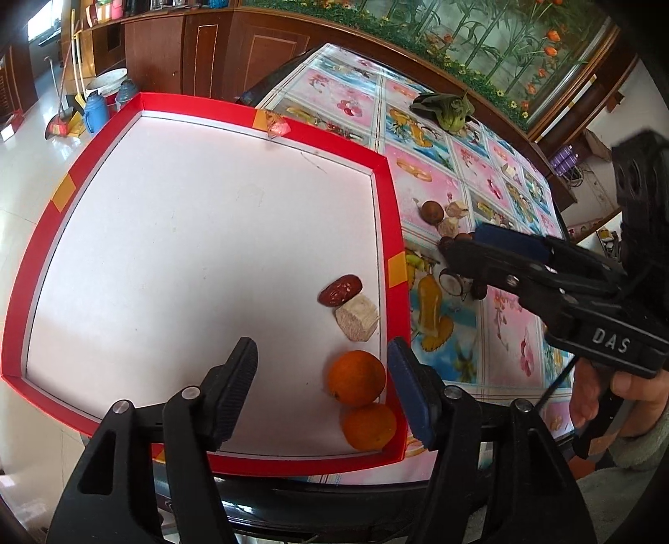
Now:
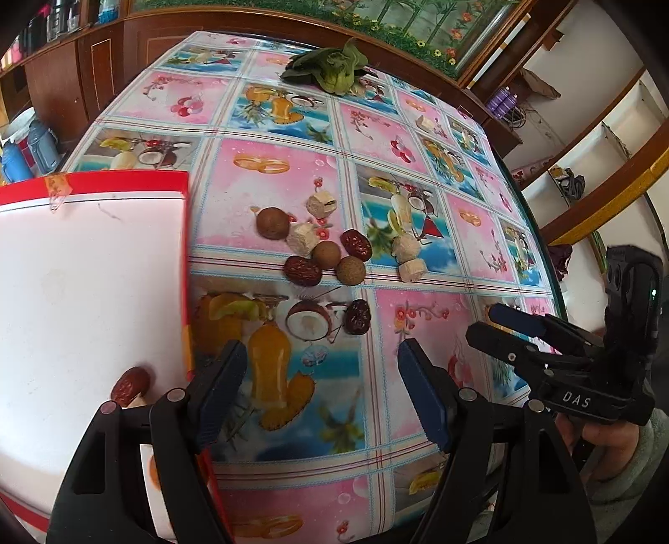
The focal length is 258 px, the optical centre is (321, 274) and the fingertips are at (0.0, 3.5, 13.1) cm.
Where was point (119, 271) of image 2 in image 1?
[328, 206]
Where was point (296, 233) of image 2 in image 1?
[448, 222]
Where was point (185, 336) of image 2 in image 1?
[387, 266]
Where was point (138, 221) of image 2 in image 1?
[338, 178]
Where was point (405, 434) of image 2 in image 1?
[497, 383]
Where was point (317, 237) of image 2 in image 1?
[458, 229]
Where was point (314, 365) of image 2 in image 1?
[454, 312]
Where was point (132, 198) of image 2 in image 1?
[330, 159]
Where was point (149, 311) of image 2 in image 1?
[355, 241]
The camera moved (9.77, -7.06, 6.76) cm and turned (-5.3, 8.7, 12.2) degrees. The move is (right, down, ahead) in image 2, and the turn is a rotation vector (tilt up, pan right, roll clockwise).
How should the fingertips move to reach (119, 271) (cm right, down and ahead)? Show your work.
Same point in image 1: (328, 206)
Lens distortion: too large to triangulate
Estimated depth: about 13.5 cm
Right of the camera: about -13.6 cm
Down from the camera: about -0.2 cm
Offset = (right, down, depth) - fingertips = (-13.6, -0.2, 13.5) - (0.0, 3.5, 13.1) = (-13.6, -3.7, 0.4) cm
Would closing now pinch that exact spot? no
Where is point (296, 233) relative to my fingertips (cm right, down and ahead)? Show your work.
Same point in image 1: (448, 222)
Lens distortion: too large to triangulate
Estimated depth: about 18.3 cm
Right of the camera = (x - centre x) * depth / focal length = (296 - 321) * 18.3 / 258 = -1.8 cm
Down from the camera = (y - centre y) * depth / focal length = (233 - 274) * 18.3 / 258 = -2.9 cm
Offset = (right, down, depth) - fingertips = (-1.8, -2.9, 18.3) - (0.0, 3.5, 13.1) = (-1.8, -6.4, 5.2) cm
Would closing now pinch that exact spot? no
